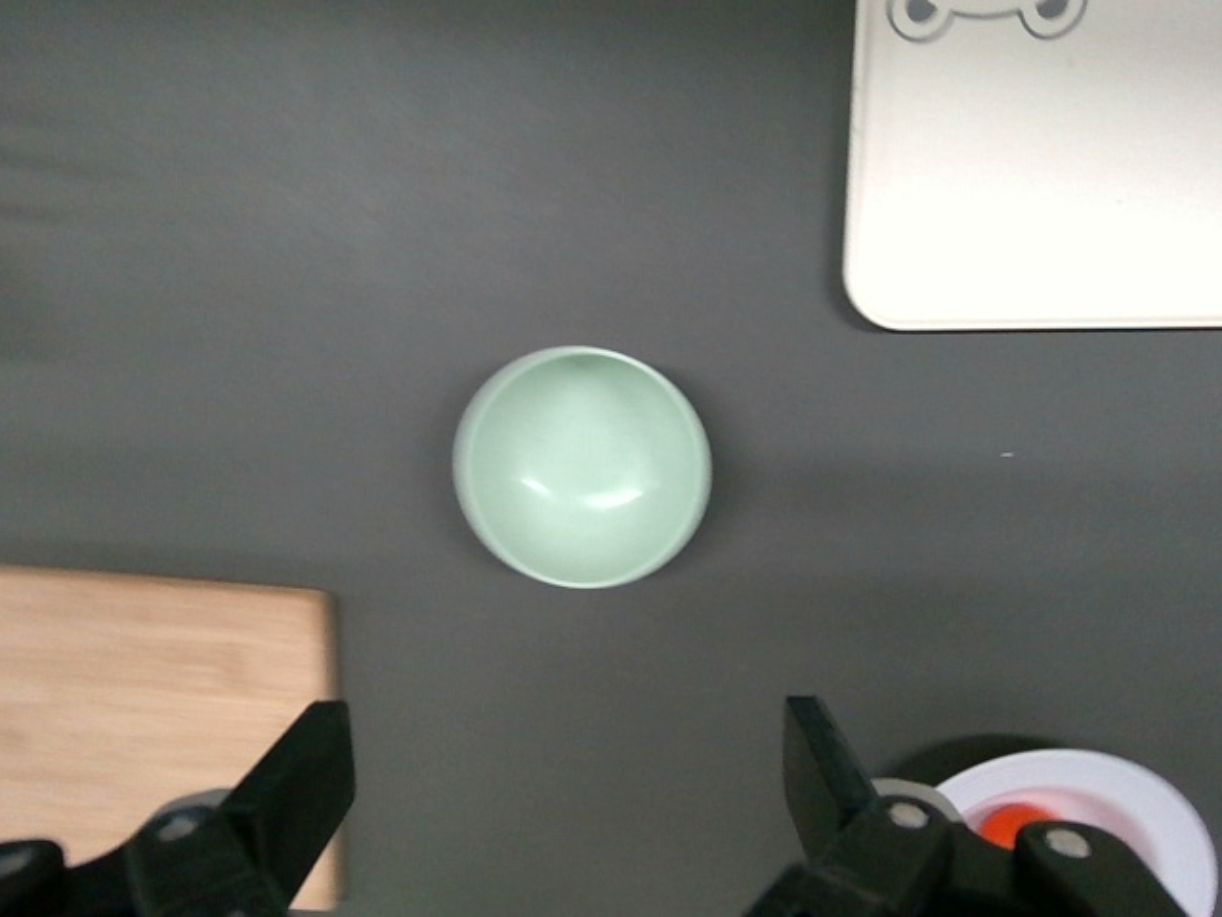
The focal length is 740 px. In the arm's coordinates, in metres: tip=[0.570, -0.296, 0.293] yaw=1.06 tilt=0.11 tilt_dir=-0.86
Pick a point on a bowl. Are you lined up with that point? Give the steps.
Bowl: pixel (583, 465)
Where the gripper would land: (617, 477)
Offset right in the picture ≈ -0.021 m
Offset up in the picture ≈ 0.007 m
Picture right, in the arm's axes = (cos(yaw), sin(yaw)) = (cos(1.06), sin(1.06)) = (0.489, 0.872)
Picture up, in the arm's axes = (-sin(yaw), cos(yaw)) = (-0.872, 0.489)
Move = offset right * picture right + offset up * picture up = -0.021 * (0.489, 0.872) + 0.007 * (-0.872, 0.489) = (-0.016, -0.015) m
New position = tip + move = (0.570, -0.296) + (-0.016, -0.015) = (0.554, -0.311) m
Length of the move = sqrt((-0.016)^2 + (-0.015)^2) = 0.022 m
Lined up (within 0.02 m)? 0.022 >= 0.02, so no
